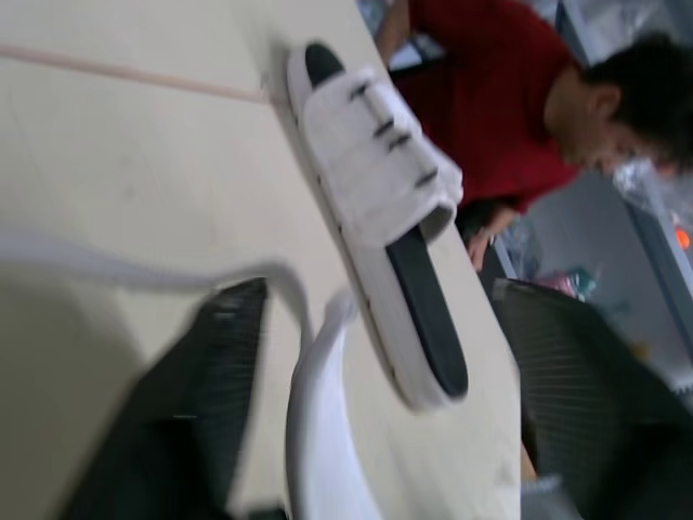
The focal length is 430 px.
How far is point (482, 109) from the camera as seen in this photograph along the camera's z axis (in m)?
0.87

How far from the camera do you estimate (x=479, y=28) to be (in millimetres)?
847

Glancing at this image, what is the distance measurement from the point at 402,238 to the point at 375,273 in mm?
37

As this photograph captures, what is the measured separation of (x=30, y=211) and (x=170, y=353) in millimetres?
67

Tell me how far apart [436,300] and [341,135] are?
132mm

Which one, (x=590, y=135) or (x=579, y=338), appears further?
(x=590, y=135)

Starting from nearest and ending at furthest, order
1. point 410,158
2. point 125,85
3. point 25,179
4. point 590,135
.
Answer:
point 25,179 < point 125,85 < point 410,158 < point 590,135

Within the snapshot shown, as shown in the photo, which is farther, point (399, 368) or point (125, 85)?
point (399, 368)

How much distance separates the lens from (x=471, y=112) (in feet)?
2.86

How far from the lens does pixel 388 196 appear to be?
25.2cm

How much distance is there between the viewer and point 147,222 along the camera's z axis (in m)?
0.14

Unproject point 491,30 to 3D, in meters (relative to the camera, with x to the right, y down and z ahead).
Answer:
(0.284, -0.457, 0.841)

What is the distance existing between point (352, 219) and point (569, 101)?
0.77 m

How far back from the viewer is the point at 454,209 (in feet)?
0.92

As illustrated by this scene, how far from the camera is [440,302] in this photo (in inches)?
12.03

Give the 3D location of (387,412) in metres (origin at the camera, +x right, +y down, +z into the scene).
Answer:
(0.021, 0.083, 0.233)

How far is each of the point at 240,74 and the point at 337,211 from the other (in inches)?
3.62

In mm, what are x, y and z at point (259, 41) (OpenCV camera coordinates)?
(-53, -131, 253)

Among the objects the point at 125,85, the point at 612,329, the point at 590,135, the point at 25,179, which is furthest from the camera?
the point at 590,135

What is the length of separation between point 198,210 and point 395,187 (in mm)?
128

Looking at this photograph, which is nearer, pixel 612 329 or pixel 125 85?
pixel 612 329

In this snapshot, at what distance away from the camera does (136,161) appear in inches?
5.54

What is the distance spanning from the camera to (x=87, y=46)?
0.14 meters
